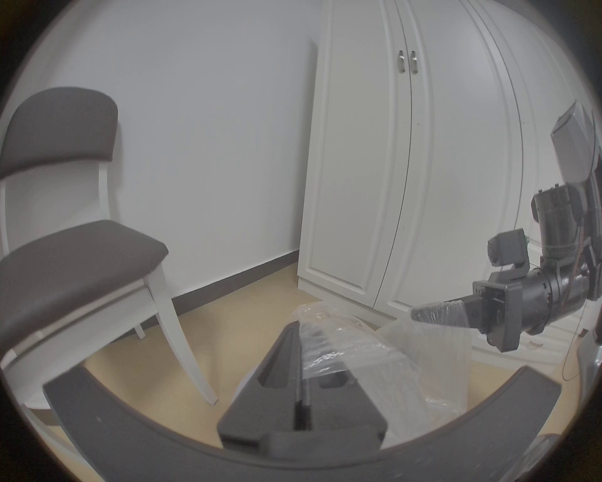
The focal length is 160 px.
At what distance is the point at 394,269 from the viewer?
1.755ft

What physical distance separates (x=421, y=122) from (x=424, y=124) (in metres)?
0.01

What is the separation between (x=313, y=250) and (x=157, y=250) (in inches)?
24.65

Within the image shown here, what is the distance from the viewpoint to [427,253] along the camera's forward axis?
1.494ft

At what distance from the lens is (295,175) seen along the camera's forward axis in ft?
3.04

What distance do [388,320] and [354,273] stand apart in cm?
25.0

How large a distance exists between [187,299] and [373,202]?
82.0 cm

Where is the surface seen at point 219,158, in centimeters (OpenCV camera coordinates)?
(-31.3, -31.9, 54.4)

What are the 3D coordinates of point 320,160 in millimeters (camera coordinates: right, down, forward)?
(83, -333, 620)

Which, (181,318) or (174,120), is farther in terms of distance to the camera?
(181,318)

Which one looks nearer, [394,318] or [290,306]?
[394,318]

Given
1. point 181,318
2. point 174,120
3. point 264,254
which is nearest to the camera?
point 174,120

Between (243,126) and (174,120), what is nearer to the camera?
(174,120)

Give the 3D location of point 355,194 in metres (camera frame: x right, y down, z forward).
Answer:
(0.201, -0.176, 0.568)

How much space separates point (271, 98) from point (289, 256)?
0.93 meters

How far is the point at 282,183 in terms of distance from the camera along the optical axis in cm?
85.9

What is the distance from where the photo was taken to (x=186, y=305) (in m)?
0.57

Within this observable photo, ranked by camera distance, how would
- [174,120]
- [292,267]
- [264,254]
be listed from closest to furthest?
[174,120]
[264,254]
[292,267]

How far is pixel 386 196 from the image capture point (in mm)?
504

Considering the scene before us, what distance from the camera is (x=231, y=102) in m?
0.49

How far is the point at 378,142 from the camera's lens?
47.3 cm

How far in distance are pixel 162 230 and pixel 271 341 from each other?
0.54 meters

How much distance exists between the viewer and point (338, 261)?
26.35 inches
